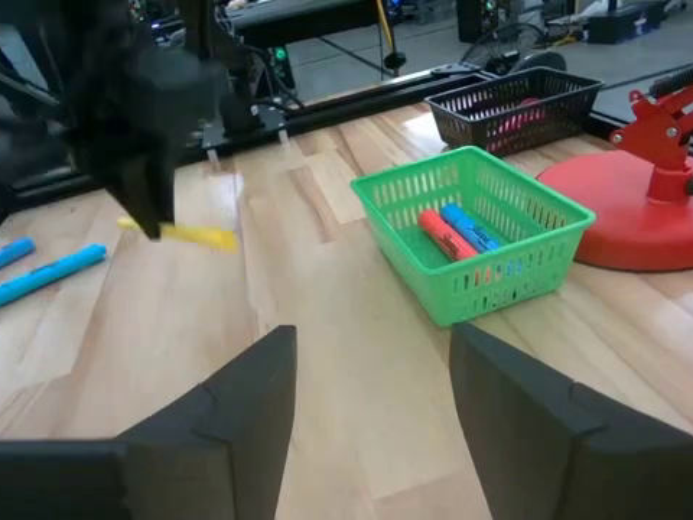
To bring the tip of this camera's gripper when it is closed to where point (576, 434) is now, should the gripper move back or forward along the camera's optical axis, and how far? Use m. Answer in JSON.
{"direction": "back", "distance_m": 0.048}

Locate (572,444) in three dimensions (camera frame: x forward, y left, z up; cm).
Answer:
(6.3, -3.0, -2.5)

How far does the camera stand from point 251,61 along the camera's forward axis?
26.13 inches

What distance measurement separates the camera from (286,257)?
41.8cm

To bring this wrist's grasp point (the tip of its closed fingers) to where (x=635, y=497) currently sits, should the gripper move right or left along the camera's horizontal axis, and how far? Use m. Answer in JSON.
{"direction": "right", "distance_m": 0.025}

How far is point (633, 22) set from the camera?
4.27m

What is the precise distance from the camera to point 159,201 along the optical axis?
34.2cm

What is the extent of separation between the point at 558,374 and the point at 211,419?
56mm

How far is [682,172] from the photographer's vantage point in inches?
12.56

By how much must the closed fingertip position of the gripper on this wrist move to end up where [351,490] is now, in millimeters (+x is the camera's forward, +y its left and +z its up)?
(116, 5, -93)

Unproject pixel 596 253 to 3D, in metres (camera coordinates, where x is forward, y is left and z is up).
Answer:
(0.326, -0.173, 0.004)

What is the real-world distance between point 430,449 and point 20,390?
298mm

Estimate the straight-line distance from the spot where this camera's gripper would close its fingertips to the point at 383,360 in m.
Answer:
0.19

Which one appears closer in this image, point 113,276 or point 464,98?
point 113,276

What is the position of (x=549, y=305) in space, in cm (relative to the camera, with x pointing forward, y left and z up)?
(30.6, -13.1, -3.0)

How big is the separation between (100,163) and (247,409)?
0.29m

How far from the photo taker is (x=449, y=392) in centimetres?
26.3

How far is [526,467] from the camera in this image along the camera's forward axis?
74 mm

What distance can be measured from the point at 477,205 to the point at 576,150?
0.557 feet

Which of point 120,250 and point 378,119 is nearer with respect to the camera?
point 120,250

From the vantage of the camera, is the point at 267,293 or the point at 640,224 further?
the point at 267,293

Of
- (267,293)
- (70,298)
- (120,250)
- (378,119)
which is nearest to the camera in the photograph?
(267,293)

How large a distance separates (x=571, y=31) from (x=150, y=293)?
535.6cm

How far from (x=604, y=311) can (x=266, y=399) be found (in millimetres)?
282

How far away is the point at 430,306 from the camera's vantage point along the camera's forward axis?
299mm

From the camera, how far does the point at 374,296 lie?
0.35 m

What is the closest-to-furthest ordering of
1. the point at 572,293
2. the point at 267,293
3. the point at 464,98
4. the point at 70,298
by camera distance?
the point at 572,293 → the point at 267,293 → the point at 70,298 → the point at 464,98
